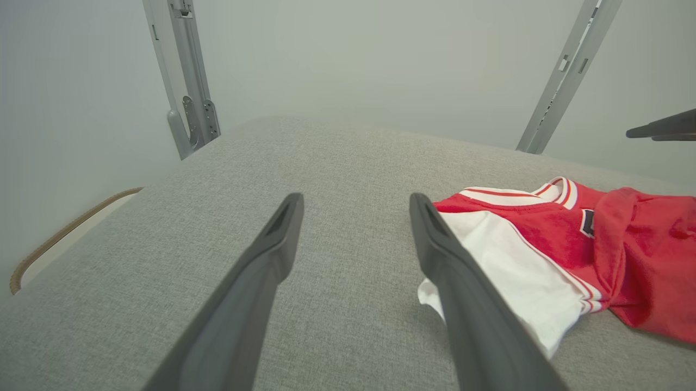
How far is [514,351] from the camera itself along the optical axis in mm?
53

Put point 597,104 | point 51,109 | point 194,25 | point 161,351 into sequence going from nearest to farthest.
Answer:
point 161,351 → point 51,109 → point 597,104 → point 194,25

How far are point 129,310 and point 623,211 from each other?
0.403 metres

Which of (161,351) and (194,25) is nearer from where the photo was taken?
(161,351)

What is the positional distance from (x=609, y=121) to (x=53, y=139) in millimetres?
1245

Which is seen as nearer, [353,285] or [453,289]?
[453,289]

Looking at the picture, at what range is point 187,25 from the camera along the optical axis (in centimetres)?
73.0

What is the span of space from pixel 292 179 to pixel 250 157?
84mm

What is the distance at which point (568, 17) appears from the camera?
57.0 cm

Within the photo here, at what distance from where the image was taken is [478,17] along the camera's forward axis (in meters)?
0.607

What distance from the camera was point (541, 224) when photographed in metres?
0.234

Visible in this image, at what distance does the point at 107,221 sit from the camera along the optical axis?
10.65 inches

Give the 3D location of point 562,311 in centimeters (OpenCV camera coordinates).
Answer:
(14.1, 8.1, 16.7)

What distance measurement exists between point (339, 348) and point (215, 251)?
5.32 inches

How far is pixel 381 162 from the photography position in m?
0.364

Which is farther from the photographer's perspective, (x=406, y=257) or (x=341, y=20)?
(x=341, y=20)

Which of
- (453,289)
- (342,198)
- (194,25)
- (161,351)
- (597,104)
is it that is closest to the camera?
(453,289)

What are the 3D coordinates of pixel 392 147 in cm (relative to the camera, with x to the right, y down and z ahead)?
(7.0, -6.1, 40.7)

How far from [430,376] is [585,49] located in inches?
31.76

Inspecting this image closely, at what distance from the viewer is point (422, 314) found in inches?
7.87

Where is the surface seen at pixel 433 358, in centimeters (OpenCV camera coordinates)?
(6.0, 11.7, 17.9)

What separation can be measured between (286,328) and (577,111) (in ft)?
2.847

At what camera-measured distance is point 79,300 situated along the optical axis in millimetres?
195
